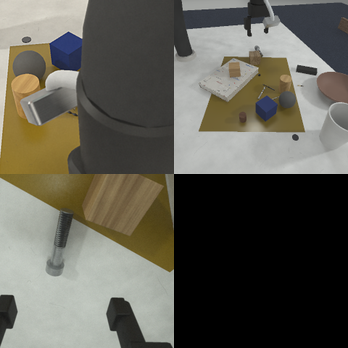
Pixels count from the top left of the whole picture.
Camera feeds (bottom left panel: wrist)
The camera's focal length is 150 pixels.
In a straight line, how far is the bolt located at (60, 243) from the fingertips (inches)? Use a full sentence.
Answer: The gap between the jaw tips and the bolt located at (60, 243) is about 3.3 inches.
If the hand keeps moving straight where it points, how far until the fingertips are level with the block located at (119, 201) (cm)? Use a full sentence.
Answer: Along the gripper's pointing direction, the block located at (119, 201) lies ahead of the fingertips by 5.5 centimetres.
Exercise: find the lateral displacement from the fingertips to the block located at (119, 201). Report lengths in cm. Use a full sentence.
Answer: With respect to the gripper tips, the lateral displacement of the block located at (119, 201) is 4.8 centimetres right.
